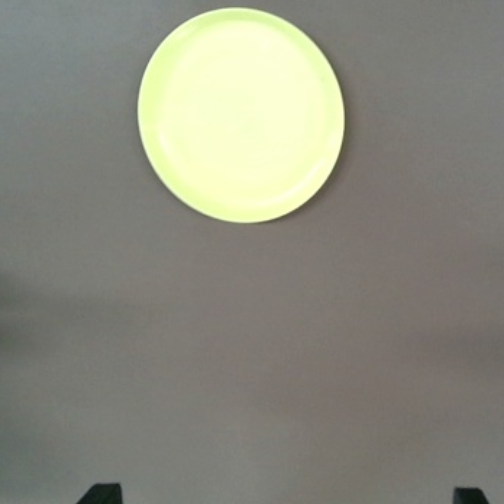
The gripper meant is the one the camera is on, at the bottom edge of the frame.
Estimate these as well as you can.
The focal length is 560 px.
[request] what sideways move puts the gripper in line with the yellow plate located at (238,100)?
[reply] 7.0 centimeters to the left
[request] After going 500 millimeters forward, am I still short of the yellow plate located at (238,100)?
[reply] No
